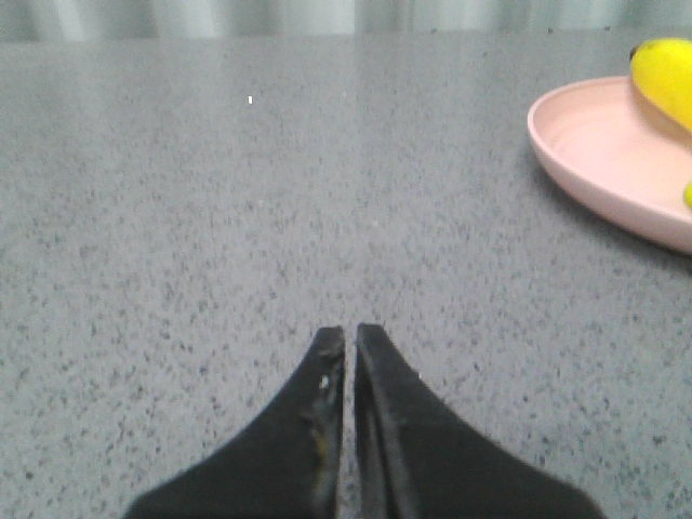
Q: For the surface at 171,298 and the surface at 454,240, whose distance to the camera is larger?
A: The surface at 454,240.
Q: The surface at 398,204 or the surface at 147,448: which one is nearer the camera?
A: The surface at 147,448.
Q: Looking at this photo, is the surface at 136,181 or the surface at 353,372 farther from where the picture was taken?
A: The surface at 136,181.
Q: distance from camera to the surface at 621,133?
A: 34.1 centimetres.
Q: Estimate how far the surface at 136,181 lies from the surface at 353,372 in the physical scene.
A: 24.4 centimetres.
